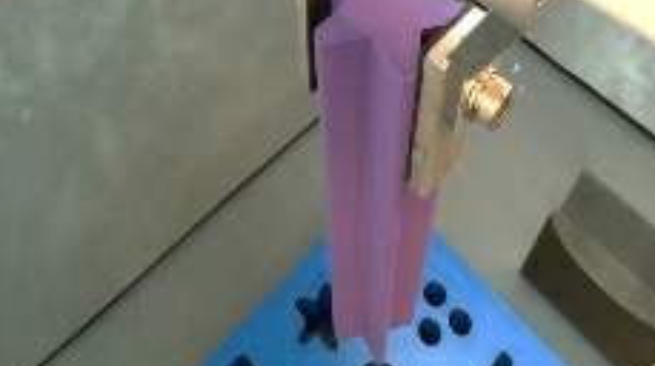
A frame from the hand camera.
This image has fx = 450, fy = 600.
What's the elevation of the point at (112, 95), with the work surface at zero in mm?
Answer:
Its height is 97 millimeters.
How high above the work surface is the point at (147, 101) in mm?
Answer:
It's 83 millimeters up.
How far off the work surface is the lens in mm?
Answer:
The camera is at 376 millimeters.
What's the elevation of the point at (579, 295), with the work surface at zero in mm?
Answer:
It's 33 millimeters up.
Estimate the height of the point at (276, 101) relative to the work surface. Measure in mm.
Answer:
It's 28 millimeters up.
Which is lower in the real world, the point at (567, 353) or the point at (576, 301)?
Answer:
The point at (567, 353) is lower.
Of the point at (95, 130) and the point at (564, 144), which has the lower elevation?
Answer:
It's the point at (564, 144).
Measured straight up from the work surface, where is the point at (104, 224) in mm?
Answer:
Its height is 42 millimeters.
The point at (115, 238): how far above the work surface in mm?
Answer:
Its height is 31 millimeters.
